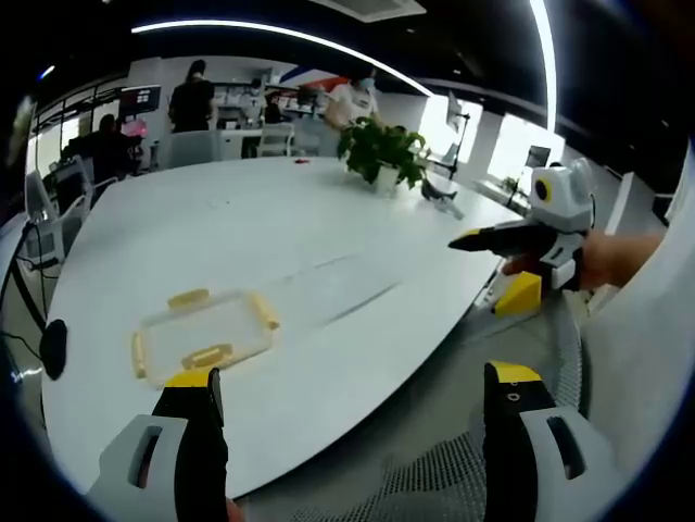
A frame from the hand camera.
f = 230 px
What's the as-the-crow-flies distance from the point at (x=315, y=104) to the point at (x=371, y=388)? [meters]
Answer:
approx. 4.429 m
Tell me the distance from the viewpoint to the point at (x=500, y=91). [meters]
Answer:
approx. 3.144 m
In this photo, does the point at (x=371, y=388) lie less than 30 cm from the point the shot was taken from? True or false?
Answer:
true
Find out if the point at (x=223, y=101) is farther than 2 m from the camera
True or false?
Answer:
true
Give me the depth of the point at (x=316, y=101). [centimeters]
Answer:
approx. 335.0 cm
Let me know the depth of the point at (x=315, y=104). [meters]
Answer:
approx. 3.432 m
